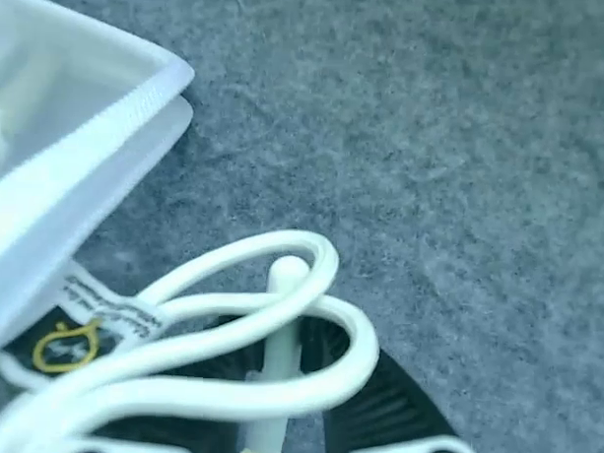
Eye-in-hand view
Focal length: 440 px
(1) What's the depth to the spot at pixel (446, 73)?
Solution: 17.0 cm
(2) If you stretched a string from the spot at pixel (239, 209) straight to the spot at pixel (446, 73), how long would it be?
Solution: 9.5 cm
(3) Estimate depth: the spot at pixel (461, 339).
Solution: 16.4 cm
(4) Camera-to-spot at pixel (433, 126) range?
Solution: 17.0 cm
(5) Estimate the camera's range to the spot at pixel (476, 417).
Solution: 16.1 cm
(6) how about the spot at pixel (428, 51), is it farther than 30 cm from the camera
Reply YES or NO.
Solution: NO
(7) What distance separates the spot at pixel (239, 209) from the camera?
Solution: 17.5 cm
